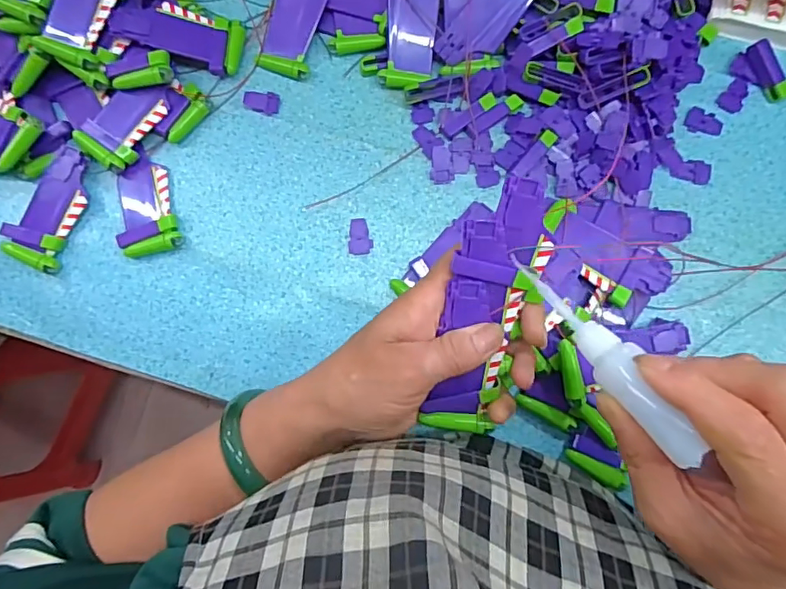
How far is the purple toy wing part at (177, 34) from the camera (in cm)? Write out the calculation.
Edges: (112, 15), (242, 53)
Real size ~ 10.2 cm
Apparent size = sqrt((242 - 112)**2 + (53 - 15)**2) = 135 px
Focal length ~ 510 px
Depth = focal length * real size / apparent size = 510 * 10.2 / 135 = 38.5 cm
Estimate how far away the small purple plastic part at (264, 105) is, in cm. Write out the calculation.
Edges: (242, 102), (280, 104)
Real size ~ 2.9 cm
Apparent size = sqrt((280 - 242)**2 + (104 - 102)**2) = 38 px
Depth = focal length * real size / apparent size = 510 * 2.9 / 38 = 38.9 cm
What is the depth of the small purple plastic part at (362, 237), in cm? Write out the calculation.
Edges: (360, 218), (360, 255)
Real size ~ 2.7 cm
Apparent size = 255 - 218 = 37 px
Depth = focal length * real size / apparent size = 510 * 2.7 / 37 = 37.2 cm
